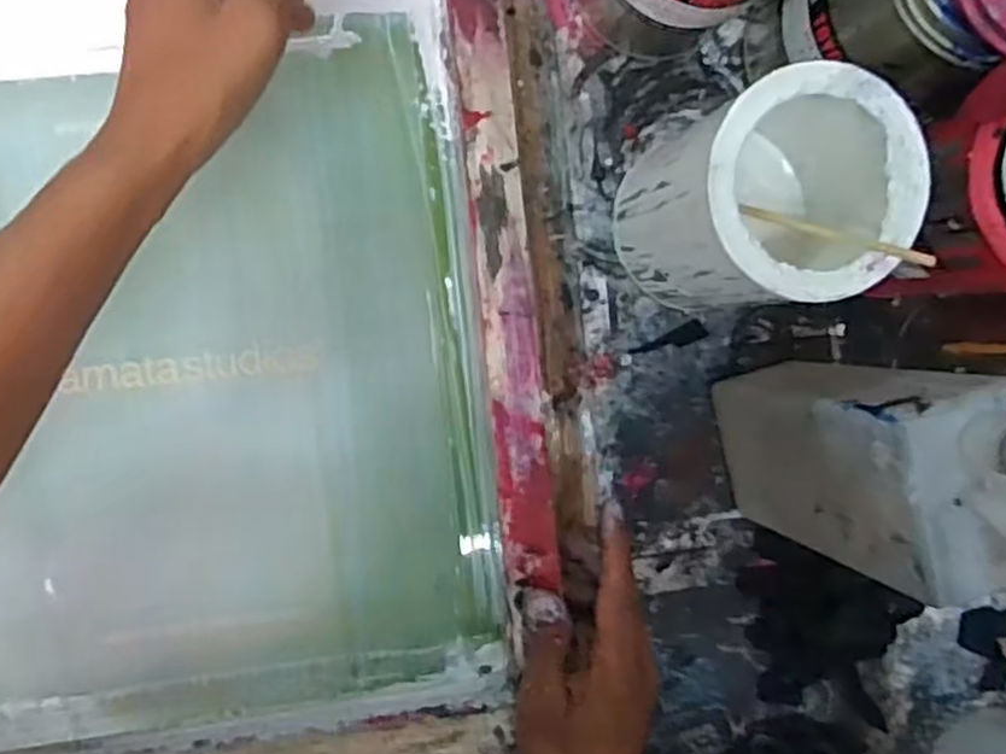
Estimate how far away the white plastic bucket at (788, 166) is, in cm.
46.0
